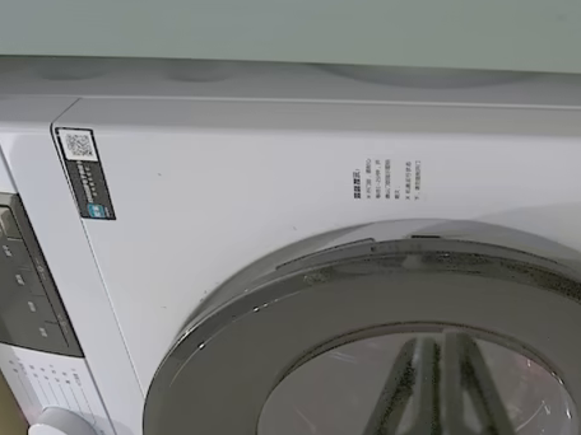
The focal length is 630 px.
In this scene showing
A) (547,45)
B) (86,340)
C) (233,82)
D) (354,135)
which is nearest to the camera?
(547,45)

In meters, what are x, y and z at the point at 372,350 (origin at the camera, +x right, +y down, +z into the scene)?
(0.066, 0.110, 0.500)

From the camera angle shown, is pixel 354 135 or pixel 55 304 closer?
pixel 354 135

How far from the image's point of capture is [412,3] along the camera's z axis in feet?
1.182

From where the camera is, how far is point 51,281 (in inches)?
21.02

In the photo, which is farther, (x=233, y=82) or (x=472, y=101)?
(x=233, y=82)

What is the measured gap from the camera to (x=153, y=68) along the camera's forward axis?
479 millimetres

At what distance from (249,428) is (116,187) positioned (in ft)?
0.786

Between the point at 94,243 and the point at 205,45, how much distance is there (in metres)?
0.185

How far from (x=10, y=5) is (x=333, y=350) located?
316 mm

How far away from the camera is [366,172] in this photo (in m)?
0.411

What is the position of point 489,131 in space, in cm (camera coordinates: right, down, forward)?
(12.7, -5.6, 39.0)

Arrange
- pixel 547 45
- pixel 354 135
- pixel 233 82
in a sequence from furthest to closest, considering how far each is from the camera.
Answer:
pixel 233 82 > pixel 354 135 > pixel 547 45

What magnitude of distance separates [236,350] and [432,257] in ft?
0.563

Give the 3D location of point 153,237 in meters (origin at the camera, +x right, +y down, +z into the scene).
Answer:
(-0.096, 0.016, 0.480)

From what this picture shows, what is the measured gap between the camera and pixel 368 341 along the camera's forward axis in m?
0.492

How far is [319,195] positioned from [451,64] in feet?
0.402

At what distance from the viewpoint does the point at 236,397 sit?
0.529m

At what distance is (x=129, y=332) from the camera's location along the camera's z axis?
0.542 meters

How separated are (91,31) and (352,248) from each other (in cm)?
20.9

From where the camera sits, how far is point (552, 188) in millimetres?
396

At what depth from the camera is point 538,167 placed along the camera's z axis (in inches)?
15.36
